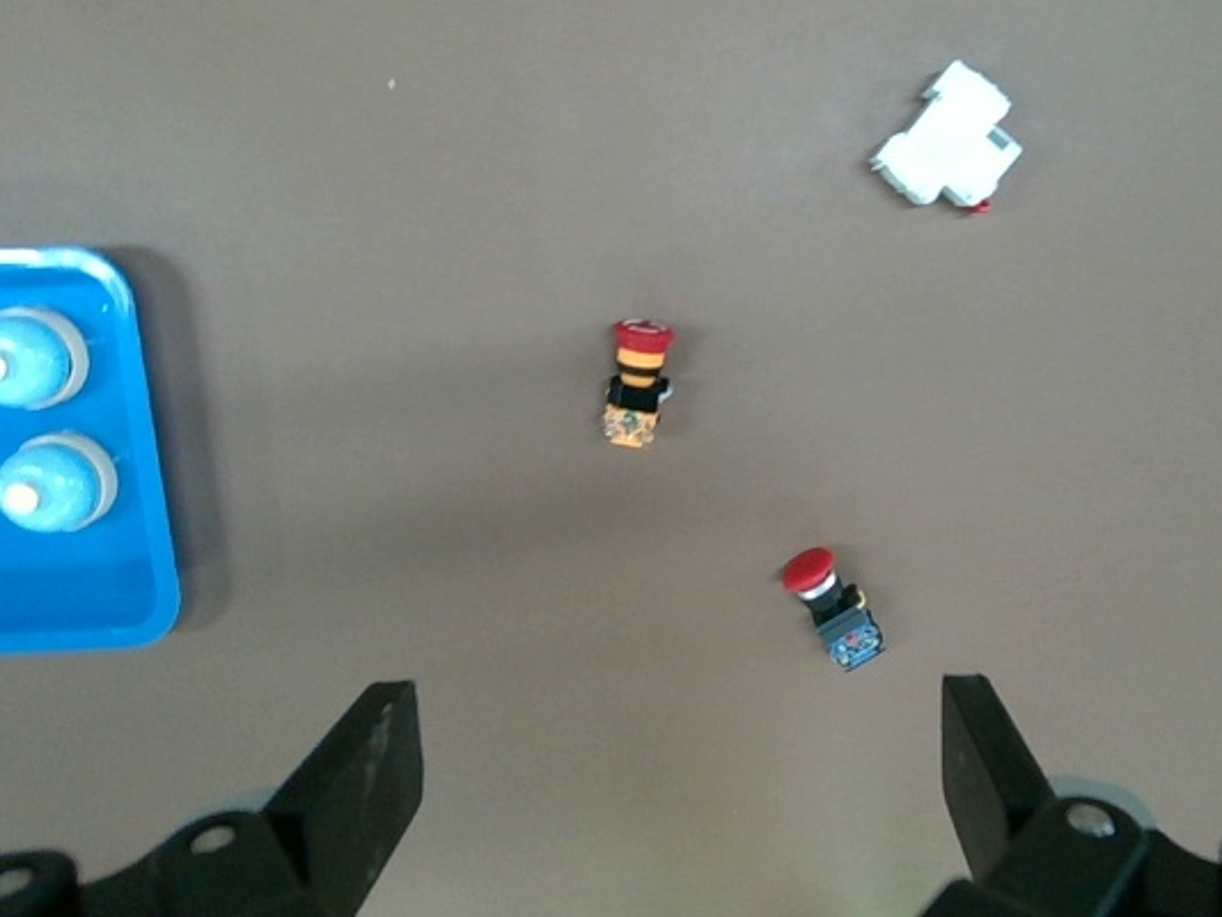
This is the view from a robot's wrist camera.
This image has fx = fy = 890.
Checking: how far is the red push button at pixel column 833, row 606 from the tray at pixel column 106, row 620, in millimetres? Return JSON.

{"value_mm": 489}

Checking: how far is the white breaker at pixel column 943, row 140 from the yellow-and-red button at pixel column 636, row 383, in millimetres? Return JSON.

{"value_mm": 239}

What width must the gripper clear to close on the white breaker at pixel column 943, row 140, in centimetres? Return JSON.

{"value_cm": 8.3}

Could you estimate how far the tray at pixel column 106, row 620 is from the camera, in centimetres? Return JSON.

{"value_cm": 59.2}

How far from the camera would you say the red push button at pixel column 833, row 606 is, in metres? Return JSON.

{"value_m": 0.591}

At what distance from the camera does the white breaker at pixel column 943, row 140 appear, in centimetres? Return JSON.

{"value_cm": 53.1}

